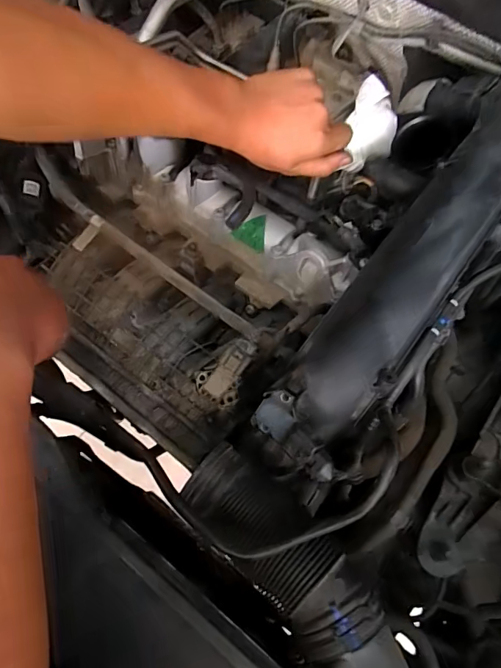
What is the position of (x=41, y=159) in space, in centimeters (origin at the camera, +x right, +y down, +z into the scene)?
(-25.1, -20.9, 51.8)

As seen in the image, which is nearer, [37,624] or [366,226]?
[37,624]

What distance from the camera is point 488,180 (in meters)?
0.39

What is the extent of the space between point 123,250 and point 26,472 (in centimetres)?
35.1

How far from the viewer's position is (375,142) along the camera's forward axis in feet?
1.67

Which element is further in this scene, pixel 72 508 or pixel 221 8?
pixel 221 8

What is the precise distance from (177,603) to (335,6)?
718 millimetres

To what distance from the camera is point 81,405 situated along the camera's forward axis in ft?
1.25

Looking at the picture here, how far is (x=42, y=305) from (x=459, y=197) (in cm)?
35.6

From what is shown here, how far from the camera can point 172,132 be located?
37.3 cm

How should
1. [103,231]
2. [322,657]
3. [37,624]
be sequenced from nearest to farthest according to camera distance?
[37,624] < [322,657] < [103,231]

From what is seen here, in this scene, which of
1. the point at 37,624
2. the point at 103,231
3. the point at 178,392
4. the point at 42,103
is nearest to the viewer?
the point at 37,624

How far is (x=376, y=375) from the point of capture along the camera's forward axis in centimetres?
36.9

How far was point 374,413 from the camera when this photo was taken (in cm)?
39.5

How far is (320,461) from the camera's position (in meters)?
0.33

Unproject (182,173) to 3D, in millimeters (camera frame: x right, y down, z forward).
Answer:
(-82, -193, 518)

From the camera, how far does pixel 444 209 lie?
0.39m

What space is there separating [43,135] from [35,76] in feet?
0.20

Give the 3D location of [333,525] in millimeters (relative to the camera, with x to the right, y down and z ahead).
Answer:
(63, 147, 331)

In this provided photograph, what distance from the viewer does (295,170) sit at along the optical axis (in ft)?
1.43

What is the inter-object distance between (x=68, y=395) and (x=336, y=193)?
13.90 inches

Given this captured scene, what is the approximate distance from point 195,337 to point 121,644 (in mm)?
280

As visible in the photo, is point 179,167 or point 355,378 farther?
point 179,167
